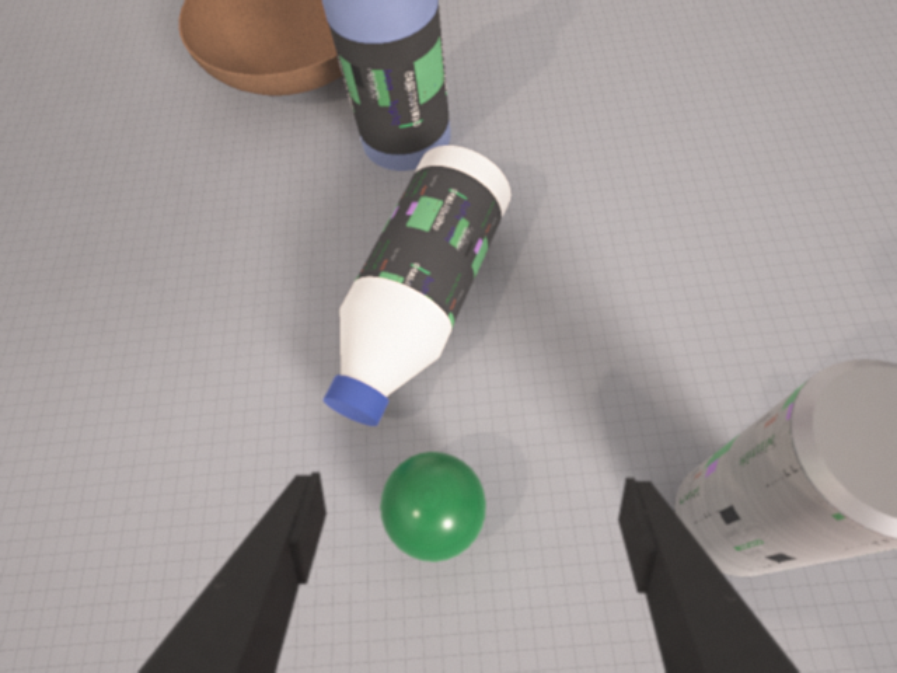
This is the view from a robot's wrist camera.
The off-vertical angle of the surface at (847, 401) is 90°.
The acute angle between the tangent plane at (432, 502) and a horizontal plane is 9°.
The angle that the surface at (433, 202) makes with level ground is 1°.
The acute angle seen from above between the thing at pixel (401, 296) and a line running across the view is 68°.
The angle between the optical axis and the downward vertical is 26°.
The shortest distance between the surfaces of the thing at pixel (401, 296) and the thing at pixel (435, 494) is 2.3 cm.
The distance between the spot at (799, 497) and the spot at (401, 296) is 18.2 cm.
